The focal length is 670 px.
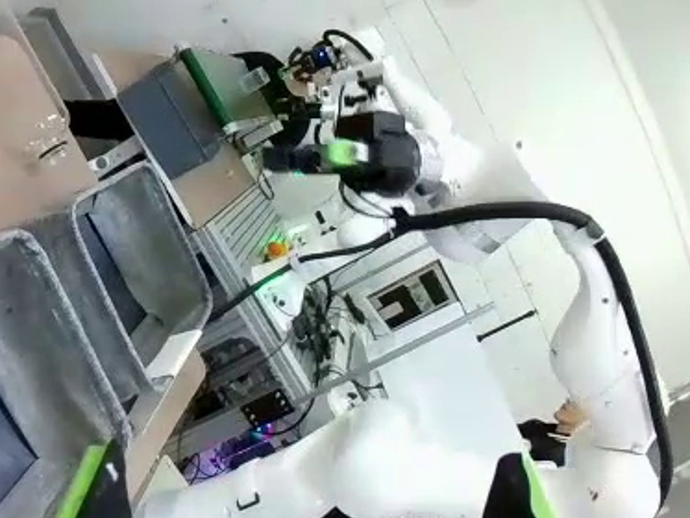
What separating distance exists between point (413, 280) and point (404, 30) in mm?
1086

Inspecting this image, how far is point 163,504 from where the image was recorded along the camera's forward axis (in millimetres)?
895

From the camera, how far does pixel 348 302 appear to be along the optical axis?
2.604 meters

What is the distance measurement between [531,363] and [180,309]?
2466 mm

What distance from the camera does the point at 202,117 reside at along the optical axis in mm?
1928

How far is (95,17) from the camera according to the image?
2.815 m

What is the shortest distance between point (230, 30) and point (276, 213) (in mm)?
844

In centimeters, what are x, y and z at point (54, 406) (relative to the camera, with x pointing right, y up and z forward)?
(-26.8, -13.5, 57.1)

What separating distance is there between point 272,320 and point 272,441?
0.439 m

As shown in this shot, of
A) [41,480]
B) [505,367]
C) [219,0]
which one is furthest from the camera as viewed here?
[505,367]

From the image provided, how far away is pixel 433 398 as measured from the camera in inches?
77.51

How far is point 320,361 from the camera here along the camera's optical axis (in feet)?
7.342

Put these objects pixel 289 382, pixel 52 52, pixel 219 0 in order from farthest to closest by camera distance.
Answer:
pixel 219 0 > pixel 52 52 > pixel 289 382

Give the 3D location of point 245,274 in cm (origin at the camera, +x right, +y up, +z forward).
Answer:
(-30.3, -4.7, 202.8)

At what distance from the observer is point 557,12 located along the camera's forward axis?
2.737m

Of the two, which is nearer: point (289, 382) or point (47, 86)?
point (47, 86)

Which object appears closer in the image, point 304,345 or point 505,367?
point 304,345

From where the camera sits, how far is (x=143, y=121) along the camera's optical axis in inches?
68.54

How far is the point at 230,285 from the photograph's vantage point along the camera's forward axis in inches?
78.25

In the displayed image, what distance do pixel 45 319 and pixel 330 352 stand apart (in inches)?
71.76

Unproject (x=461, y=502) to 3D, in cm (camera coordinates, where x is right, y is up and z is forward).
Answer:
(15.2, -30.2, 79.9)

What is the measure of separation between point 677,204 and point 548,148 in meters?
0.709

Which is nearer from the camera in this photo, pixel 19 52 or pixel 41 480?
pixel 41 480
